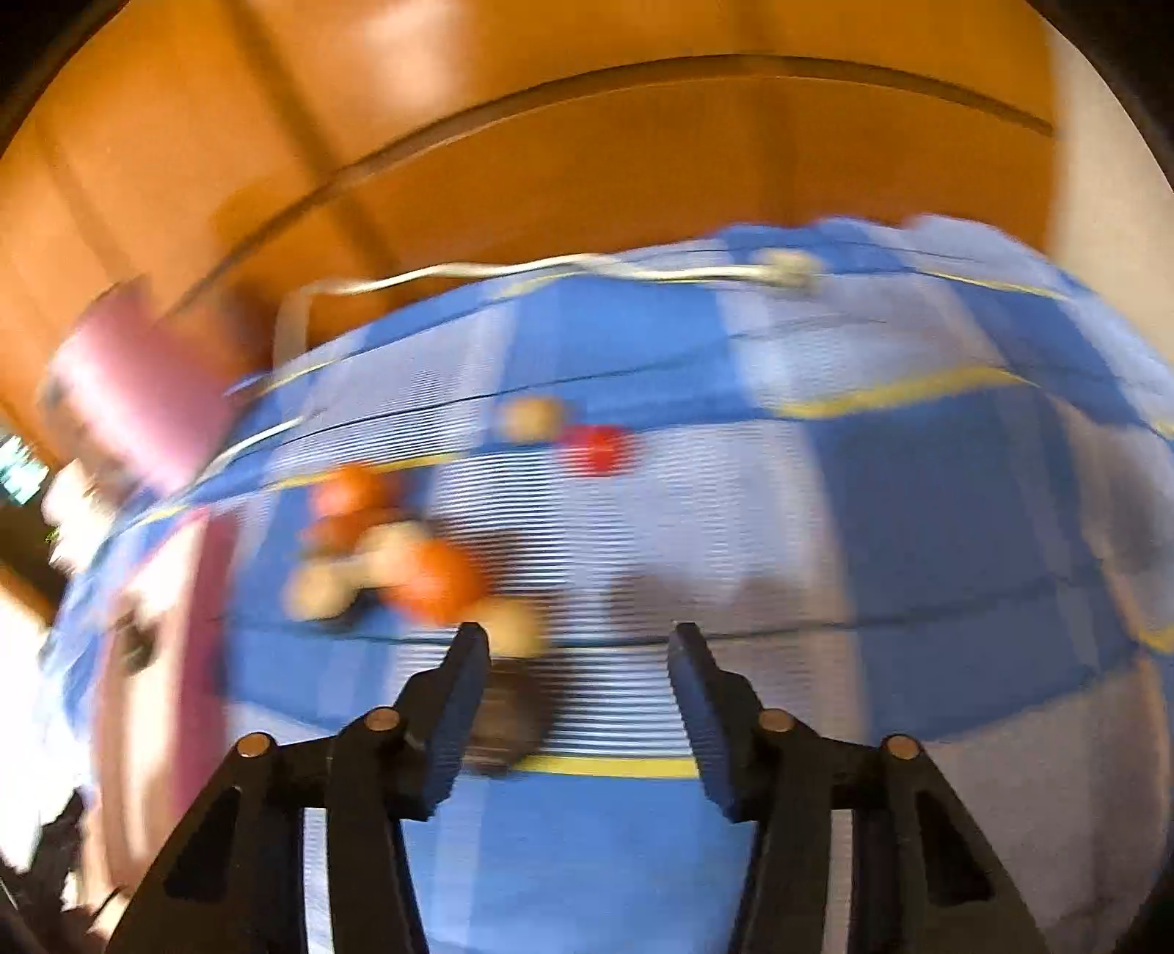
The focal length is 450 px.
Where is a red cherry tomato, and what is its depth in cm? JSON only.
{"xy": [596, 448], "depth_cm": 19.8}
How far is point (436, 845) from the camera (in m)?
0.127
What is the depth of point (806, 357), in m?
0.193
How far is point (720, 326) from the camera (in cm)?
21.7
